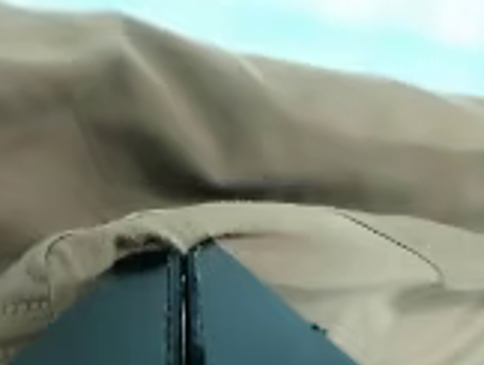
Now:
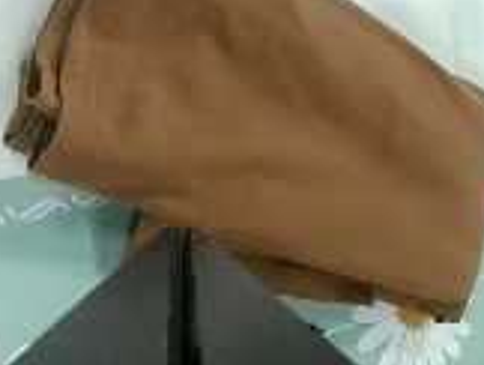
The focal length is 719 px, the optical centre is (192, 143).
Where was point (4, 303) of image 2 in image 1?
out of view
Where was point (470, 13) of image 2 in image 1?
out of view
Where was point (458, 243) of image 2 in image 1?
out of view
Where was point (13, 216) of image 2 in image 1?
out of view
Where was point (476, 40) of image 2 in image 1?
out of view
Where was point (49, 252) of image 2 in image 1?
out of view
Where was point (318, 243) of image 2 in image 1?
out of view
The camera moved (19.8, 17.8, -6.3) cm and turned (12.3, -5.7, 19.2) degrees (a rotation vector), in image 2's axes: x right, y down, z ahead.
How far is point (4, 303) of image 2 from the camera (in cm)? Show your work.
Match in image 1: out of view, so can't triangulate
Depth by eye ≈ 35.1 cm
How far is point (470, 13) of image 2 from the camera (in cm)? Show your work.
Match in image 1: out of view, so can't triangulate
Depth by eye ≈ 53.3 cm
